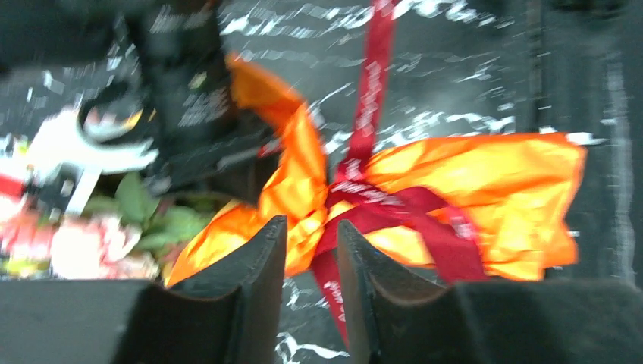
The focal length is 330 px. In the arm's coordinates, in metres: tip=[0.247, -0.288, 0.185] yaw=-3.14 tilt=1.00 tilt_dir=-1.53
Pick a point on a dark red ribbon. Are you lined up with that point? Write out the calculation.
Dark red ribbon: at (384, 210)
Spot straight below the gripper: (322, 224)
Error right in the picture: about 0.049 m
Error up in the picture: about 0.011 m
Picture right, in the arm's axes = (cos(yaw), sin(yaw)) = (cos(-3.14), sin(-3.14)) = (-1.000, -0.002)
Picture up, in the arm's axes = (-sin(yaw), cos(yaw)) = (0.002, -1.000)
Move = error right * picture right + error up * picture up = 0.049 * (-1.000, -0.002) + 0.011 * (0.002, -1.000) = (-0.049, -0.011) m
Goal = tip + move = (0.247, -0.288) + (-0.049, -0.011) = (0.198, -0.299) m
Length of the move = sqrt((-0.049)^2 + (-0.011)^2) = 0.050 m
Lined up (within 0.02 m)? 0.050 >= 0.02, so no
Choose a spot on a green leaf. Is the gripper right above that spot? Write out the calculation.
Green leaf: at (137, 202)
Spot straight below the gripper: (322, 224)
Error right in the picture: about -0.145 m
Error up in the picture: about 0.016 m
Picture right, in the arm's axes = (cos(yaw), sin(yaw)) = (cos(-3.14), sin(-3.14)) = (-1.000, -0.002)
Picture up, in the arm's axes = (-sin(yaw), cos(yaw)) = (0.002, -1.000)
Move = error right * picture right + error up * picture up = -0.145 * (-1.000, -0.002) + 0.016 * (0.002, -1.000) = (0.145, -0.016) m
Goal = tip + move = (0.247, -0.288) + (0.145, -0.016) = (0.392, -0.304) m
Length of the move = sqrt(0.145^2 + (-0.016)^2) = 0.146 m
Lined up (within 0.02 m)? 0.146 >= 0.02, so no
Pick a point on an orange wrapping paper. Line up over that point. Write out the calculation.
Orange wrapping paper: at (507, 176)
Spot straight below the gripper: (322, 224)
Error right in the picture: about 0.142 m
Error up in the picture: about 0.037 m
Picture right, in the arm's axes = (cos(yaw), sin(yaw)) = (cos(-3.14), sin(-3.14)) = (-1.000, -0.002)
Picture up, in the arm's axes = (-sin(yaw), cos(yaw)) = (0.002, -1.000)
Move = error right * picture right + error up * picture up = 0.142 * (-1.000, -0.002) + 0.037 * (0.002, -1.000) = (-0.142, -0.037) m
Goal = tip + move = (0.247, -0.288) + (-0.142, -0.037) = (0.105, -0.325) m
Length of the move = sqrt((-0.142)^2 + (-0.037)^2) = 0.147 m
Lined up before the move (within 0.02 m)? 0.147 >= 0.02, so no
